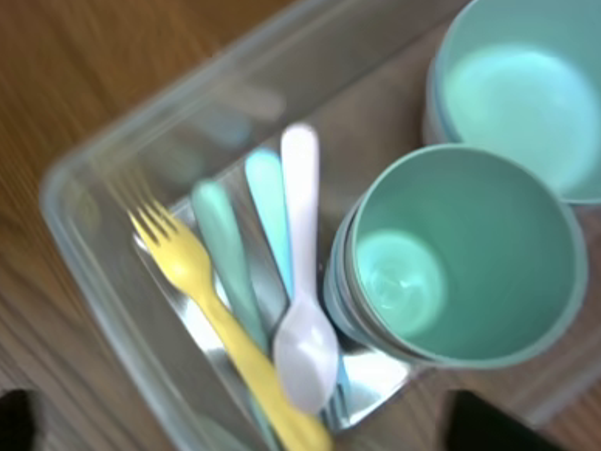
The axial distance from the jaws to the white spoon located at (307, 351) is 5.4 inches.
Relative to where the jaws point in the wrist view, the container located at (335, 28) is 2.4 inches up.
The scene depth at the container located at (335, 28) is 9.5 inches.
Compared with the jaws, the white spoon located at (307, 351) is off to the right.
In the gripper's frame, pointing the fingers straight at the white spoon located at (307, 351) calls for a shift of 1.5 inches right and 3.5 inches down.
